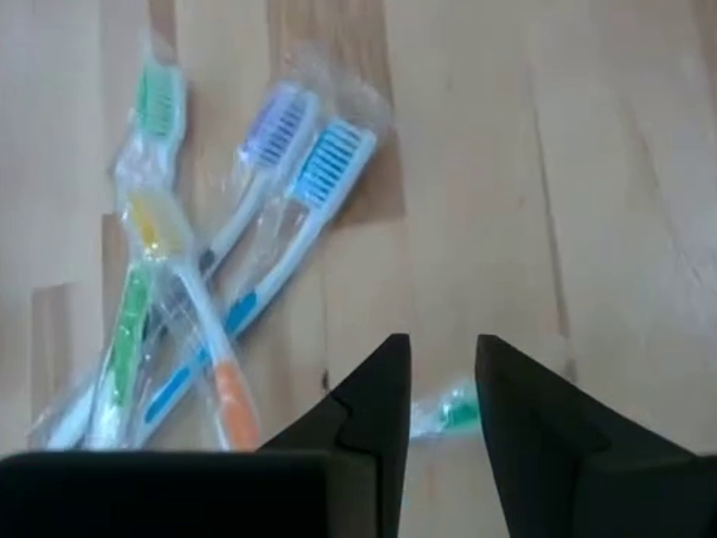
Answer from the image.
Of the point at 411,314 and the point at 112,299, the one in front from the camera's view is the point at 411,314.
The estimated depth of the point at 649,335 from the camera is 12 cm.
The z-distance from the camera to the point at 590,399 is 7 cm.
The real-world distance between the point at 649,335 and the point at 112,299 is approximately 19 cm.
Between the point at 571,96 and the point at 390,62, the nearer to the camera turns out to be the point at 571,96.
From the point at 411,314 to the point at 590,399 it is 8 cm.
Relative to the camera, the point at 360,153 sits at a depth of 15 cm.
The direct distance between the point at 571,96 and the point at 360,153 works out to 6 cm.
